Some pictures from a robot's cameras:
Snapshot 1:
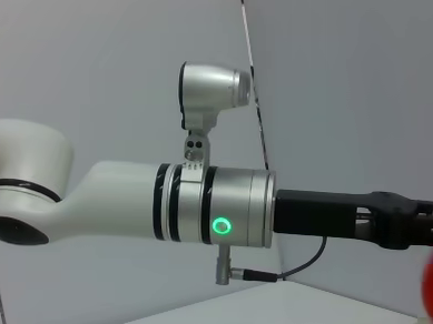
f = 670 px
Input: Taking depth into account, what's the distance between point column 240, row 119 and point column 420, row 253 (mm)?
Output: About 349mm.
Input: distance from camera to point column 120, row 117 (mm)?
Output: About 914mm from the camera.
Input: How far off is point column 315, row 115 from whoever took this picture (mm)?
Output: I'd estimate 864mm.
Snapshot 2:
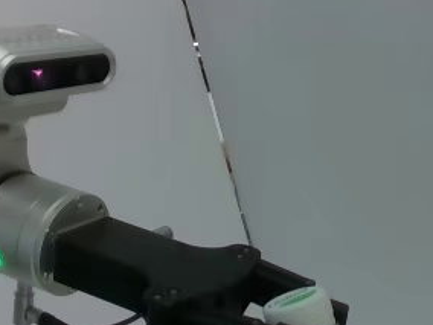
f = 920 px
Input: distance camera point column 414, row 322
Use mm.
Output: About 836mm.
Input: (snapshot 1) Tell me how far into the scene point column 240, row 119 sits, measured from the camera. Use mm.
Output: Approximately 982mm.
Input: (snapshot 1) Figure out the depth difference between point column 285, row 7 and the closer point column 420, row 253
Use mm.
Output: Point column 285, row 7 is 143mm farther back.
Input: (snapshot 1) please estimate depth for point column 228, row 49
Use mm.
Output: It's roughly 972mm from the lens.
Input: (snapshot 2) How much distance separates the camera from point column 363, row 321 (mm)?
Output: Around 900mm.
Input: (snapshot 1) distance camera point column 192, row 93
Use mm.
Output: Looks like 460mm.
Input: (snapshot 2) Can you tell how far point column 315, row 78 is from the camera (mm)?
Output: That's 880mm.
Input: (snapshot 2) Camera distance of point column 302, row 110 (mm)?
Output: It's 908mm away.
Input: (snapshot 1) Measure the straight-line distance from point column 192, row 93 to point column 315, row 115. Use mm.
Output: My estimate is 429mm.
